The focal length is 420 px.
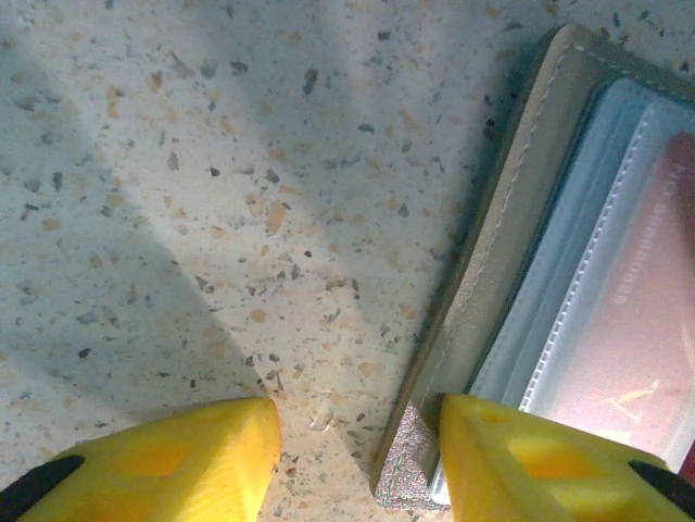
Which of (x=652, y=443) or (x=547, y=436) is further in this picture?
(x=652, y=443)

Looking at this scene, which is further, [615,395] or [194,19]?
[615,395]

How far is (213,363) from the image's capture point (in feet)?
0.275

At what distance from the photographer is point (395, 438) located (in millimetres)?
92

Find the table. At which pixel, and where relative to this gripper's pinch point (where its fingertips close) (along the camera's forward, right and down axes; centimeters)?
(217, 163), offset (-1.9, -2.4, -5.1)

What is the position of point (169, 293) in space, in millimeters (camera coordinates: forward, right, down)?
(79, -33, 6)

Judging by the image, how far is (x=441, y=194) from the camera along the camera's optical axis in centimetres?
8.3

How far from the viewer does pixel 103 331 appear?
0.079 metres

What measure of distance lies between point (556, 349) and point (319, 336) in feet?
0.158

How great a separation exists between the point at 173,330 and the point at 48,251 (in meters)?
0.025

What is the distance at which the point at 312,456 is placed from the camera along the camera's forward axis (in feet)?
0.307

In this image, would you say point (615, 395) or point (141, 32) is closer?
point (141, 32)

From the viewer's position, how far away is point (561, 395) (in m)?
0.088

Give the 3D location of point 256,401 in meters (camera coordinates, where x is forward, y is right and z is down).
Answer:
(0.084, -0.018, 0.028)

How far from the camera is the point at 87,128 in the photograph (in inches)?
2.74

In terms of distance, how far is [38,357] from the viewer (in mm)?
78

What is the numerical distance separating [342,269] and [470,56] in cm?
4.6
